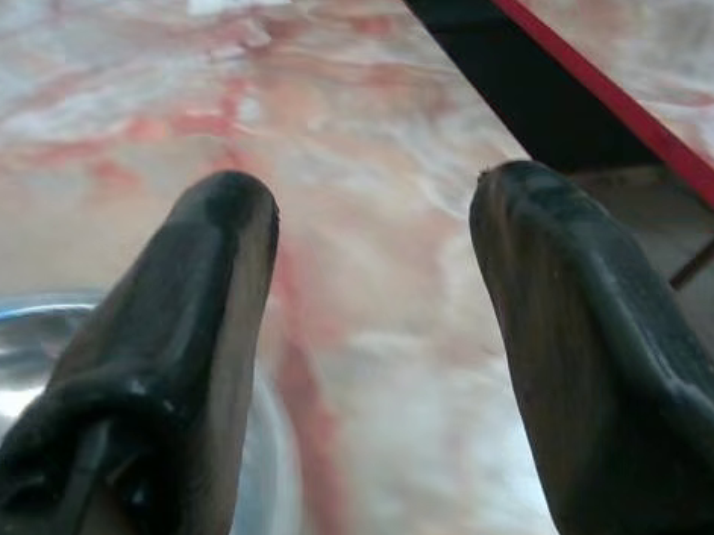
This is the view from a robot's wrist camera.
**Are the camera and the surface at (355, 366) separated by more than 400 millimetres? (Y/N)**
N

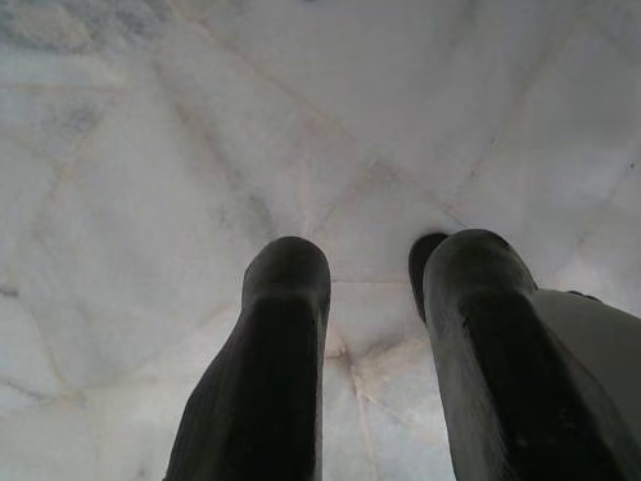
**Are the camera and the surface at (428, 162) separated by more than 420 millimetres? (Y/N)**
Y

